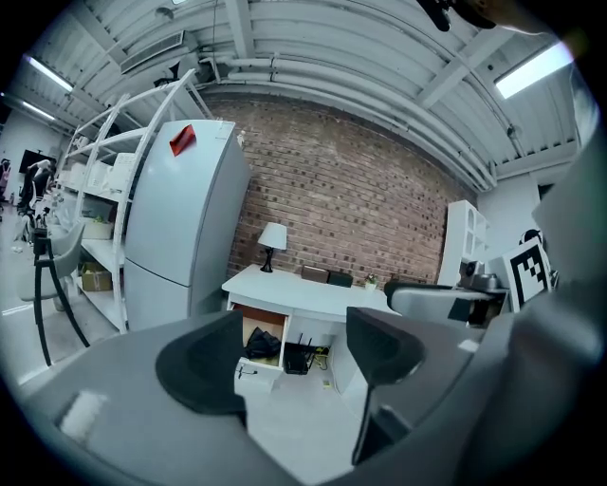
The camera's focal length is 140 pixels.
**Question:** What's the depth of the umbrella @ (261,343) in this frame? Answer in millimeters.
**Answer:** 555 mm

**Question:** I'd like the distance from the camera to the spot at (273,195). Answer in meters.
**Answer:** 1.212 m

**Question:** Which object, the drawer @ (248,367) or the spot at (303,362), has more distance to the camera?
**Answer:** the spot at (303,362)

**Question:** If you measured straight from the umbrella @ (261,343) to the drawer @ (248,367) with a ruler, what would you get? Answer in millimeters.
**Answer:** 133 mm

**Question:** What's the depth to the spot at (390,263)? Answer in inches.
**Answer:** 52.3 in

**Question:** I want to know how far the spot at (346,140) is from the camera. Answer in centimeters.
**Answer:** 128.4 cm

